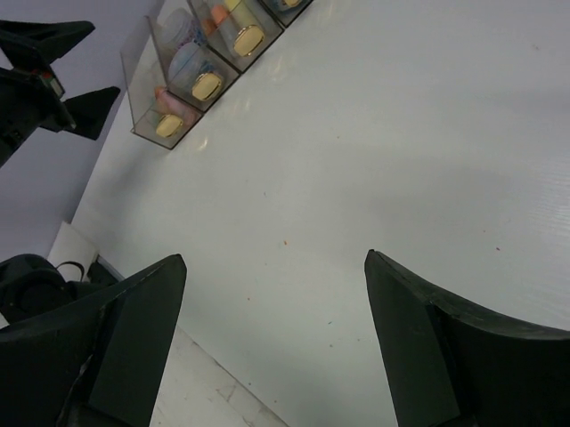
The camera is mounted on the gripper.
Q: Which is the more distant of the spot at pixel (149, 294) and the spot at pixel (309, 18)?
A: spot at pixel (309, 18)
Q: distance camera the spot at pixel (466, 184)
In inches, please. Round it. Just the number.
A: 10
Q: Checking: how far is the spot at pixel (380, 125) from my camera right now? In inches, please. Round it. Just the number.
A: 13
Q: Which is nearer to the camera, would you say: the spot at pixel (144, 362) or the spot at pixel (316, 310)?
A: spot at pixel (144, 362)
